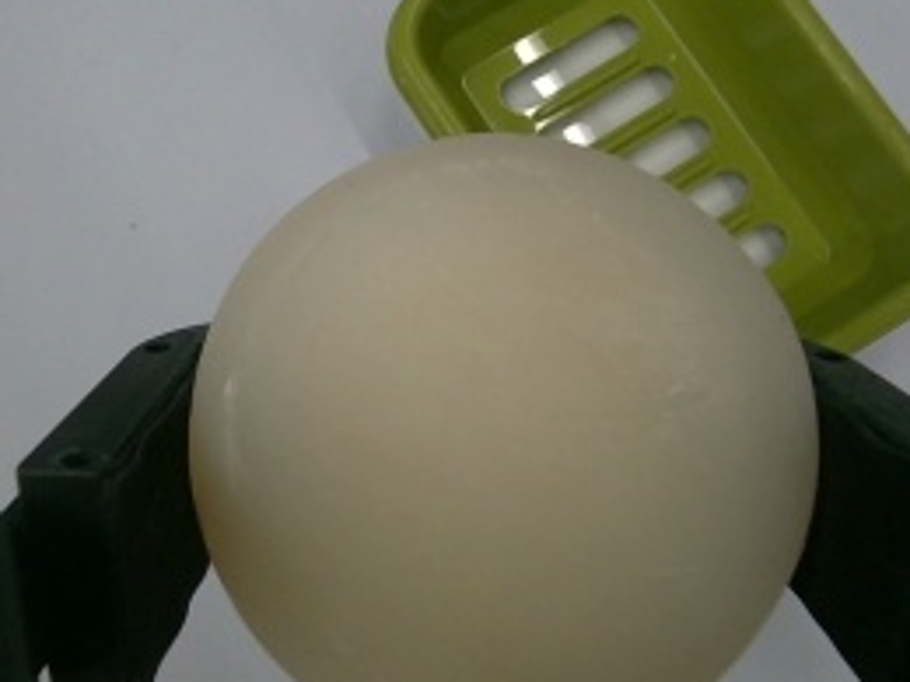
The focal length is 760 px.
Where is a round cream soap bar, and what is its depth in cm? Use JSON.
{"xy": [505, 428], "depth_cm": 7.0}
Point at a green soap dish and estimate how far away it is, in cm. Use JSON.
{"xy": [621, 33], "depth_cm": 20.5}
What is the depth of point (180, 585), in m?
0.078
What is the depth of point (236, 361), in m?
0.076
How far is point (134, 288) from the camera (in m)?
0.212
